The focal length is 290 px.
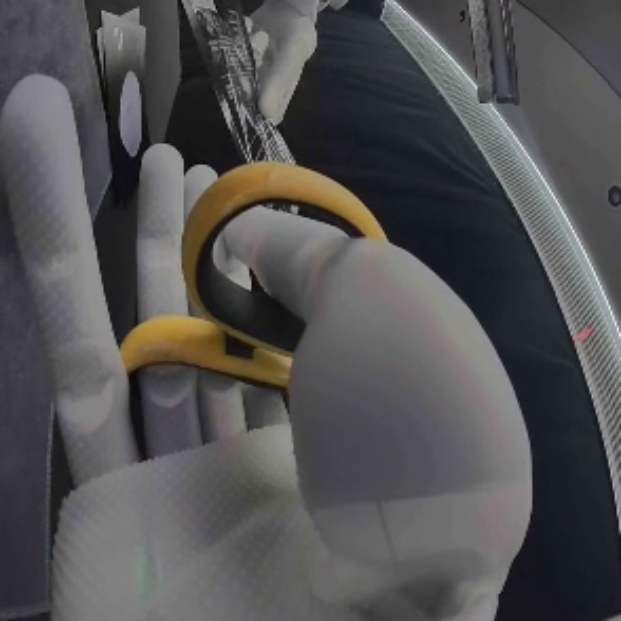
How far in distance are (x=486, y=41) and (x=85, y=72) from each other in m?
0.773

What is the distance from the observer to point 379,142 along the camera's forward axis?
121.5 centimetres

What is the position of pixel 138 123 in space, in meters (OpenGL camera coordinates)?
(-0.224, 0.194, -0.296)

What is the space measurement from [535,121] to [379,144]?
85.1 centimetres

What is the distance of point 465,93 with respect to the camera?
1.425 meters

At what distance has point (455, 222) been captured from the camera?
115.8 centimetres

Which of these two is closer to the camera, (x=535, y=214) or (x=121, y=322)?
(x=121, y=322)

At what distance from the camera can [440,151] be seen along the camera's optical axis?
133.1cm

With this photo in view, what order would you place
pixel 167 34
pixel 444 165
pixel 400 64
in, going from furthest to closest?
pixel 400 64
pixel 444 165
pixel 167 34

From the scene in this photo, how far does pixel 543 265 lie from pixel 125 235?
1.706m

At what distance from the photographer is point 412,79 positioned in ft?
5.180

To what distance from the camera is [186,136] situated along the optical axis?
2.912 ft

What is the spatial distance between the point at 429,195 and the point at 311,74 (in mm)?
788

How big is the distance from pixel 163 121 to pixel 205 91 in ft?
2.383

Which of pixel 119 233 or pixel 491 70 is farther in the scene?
pixel 491 70

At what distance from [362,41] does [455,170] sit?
1056 mm

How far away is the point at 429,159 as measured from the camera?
1275 millimetres

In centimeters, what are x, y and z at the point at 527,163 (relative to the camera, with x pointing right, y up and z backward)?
(116.0, 60.1, -118.0)

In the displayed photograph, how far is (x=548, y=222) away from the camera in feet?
3.710

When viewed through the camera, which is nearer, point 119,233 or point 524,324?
point 119,233

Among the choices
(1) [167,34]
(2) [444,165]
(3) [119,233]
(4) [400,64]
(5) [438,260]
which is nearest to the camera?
(3) [119,233]

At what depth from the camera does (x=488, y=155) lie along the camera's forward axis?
1391 millimetres

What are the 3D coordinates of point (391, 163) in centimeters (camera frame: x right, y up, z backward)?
(37.1, 52.4, -118.1)
